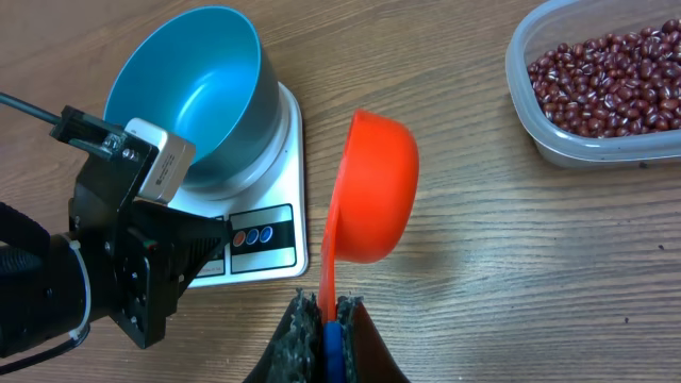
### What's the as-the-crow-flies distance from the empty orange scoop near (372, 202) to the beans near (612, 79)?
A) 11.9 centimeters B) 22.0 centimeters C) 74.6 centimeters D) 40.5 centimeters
B

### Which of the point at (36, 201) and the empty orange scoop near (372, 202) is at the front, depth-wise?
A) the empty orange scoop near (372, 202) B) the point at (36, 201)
A

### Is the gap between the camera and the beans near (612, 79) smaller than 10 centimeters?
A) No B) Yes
A

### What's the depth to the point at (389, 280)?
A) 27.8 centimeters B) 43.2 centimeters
A

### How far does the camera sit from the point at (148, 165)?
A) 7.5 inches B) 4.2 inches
A

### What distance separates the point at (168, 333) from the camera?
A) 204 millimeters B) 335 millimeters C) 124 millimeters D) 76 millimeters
B

